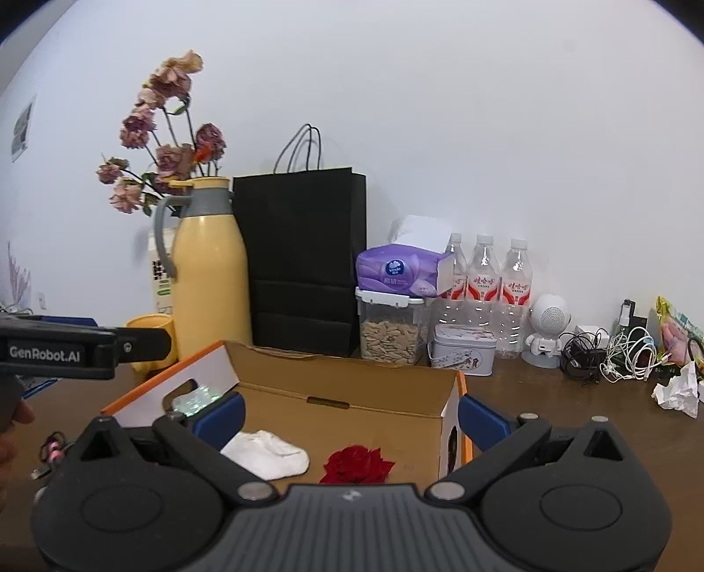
depth reading for the point at (291, 91)	578 mm
sensor-to-point at (176, 350) distance	517 mm
foreground pick, the point at (250, 81) vs the point at (537, 398)	the point at (537, 398)
distance camera to the point at (94, 431)	64 mm
